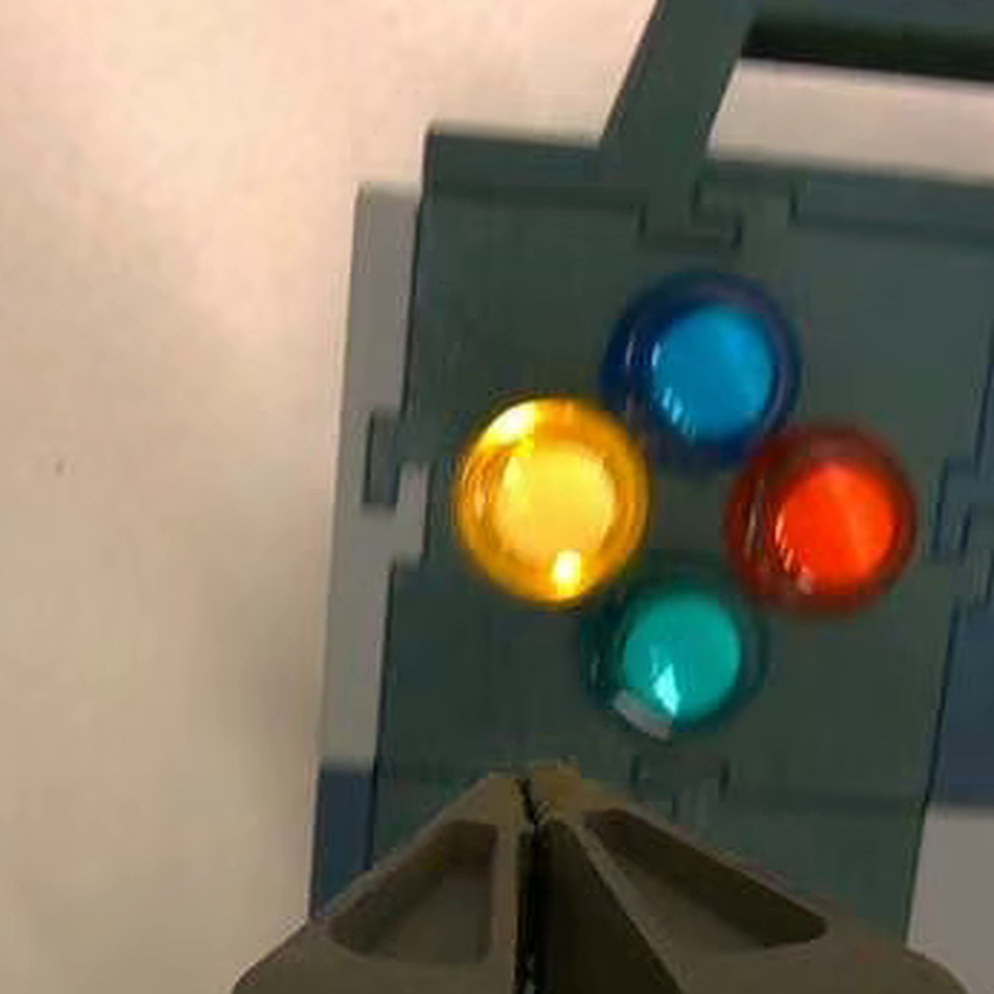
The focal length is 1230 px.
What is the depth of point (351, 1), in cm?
27.8
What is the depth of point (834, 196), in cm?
20.3
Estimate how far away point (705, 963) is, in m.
0.087
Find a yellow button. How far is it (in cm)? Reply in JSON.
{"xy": [553, 492], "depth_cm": 20.2}
